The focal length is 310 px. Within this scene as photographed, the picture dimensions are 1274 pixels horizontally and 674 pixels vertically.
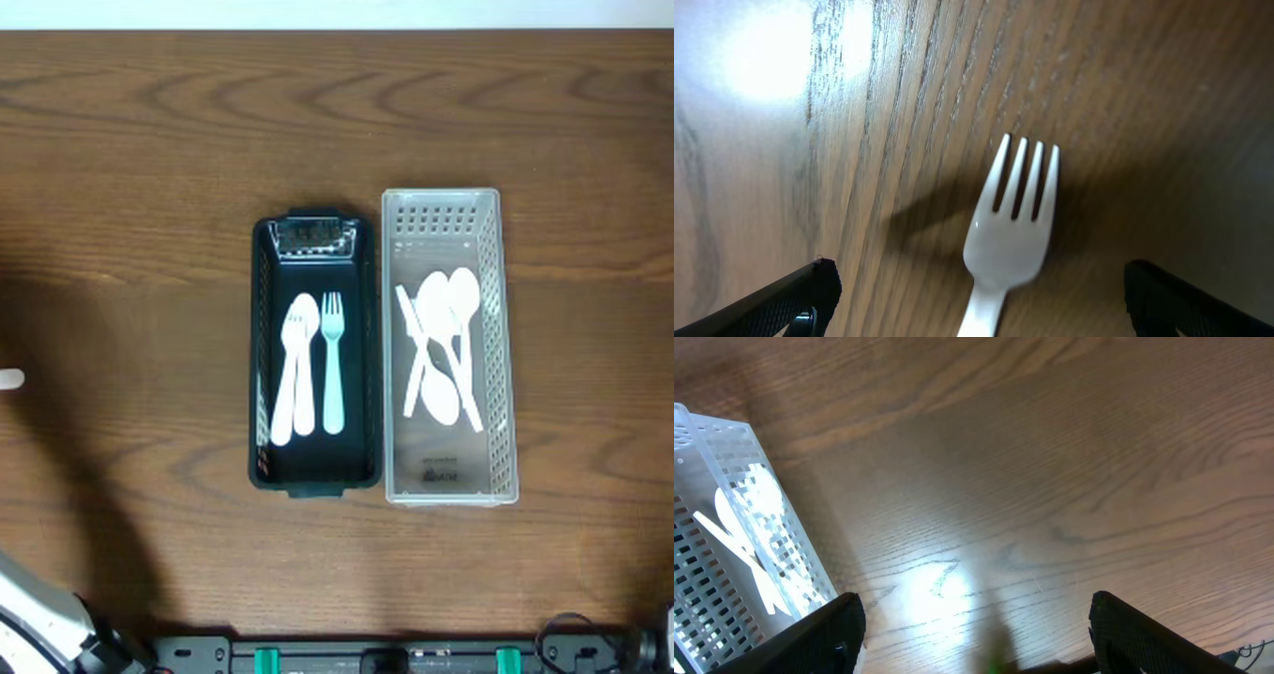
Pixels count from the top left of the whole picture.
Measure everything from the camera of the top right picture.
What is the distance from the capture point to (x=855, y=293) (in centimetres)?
12.8

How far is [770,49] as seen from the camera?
8.9cm

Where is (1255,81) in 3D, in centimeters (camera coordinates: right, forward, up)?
(7.7, 8.3, 2.4)

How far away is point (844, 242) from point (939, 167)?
0.051 meters

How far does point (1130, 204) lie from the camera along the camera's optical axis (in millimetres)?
101

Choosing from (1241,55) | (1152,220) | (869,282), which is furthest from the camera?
(869,282)

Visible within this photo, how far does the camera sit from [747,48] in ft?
0.293

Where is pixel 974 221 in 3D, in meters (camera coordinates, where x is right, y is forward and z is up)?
(-0.001, 0.103, -0.018)

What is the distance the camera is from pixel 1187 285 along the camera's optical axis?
0.235 feet

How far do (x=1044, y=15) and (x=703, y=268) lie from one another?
0.541 ft

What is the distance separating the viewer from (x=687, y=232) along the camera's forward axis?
0.121 meters

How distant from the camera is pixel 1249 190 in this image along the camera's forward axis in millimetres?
96

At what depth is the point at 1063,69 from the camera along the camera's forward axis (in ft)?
0.281

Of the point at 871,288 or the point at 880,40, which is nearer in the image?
the point at 880,40

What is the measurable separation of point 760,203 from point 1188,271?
0.528ft

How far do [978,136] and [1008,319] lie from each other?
0.082 metres
